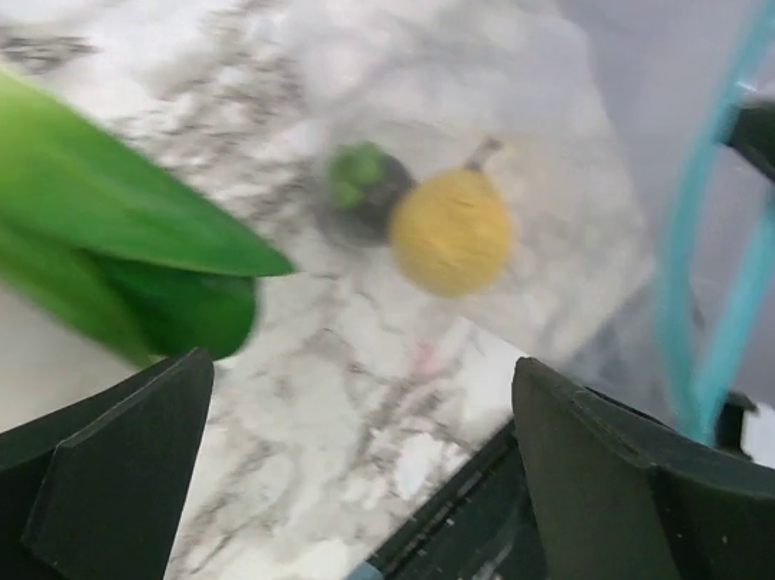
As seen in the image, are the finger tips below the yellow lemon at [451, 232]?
Yes.
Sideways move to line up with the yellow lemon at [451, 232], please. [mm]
Probably 48 millimeters to the right.
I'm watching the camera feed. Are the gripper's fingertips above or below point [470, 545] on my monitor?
The gripper's fingertips appear above point [470, 545] in the camera image.
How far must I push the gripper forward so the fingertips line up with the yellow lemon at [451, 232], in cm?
Something like 16.0 centimeters.
